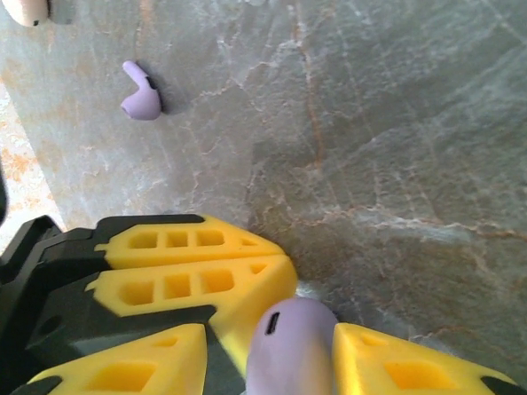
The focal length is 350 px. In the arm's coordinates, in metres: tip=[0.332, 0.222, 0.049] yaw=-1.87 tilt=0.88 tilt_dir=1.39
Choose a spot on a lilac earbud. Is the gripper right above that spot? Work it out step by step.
Lilac earbud: pixel (141, 91)
Spot straight below the gripper: (269, 338)
Error right in the picture ≈ -0.110 m
Error up in the picture ≈ 0.044 m
Picture right, in the arm's axes = (cos(yaw), sin(yaw)) = (cos(-1.87), sin(-1.87)) = (-0.295, -0.956)
Picture up, in the arm's axes = (-sin(yaw), cos(yaw)) = (0.956, -0.295)
Move = error right · picture right + error up · picture up = -0.110 · (-0.295, -0.956) + 0.044 · (0.956, -0.295) = (0.075, 0.092) m
New position = tip + move = (0.332, 0.222) + (0.075, 0.092) = (0.407, 0.314) m
Length of the move = √(0.075² + 0.092²) = 0.119 m
Lined up (within 0.02 m)? 0.119 ≥ 0.02, so no
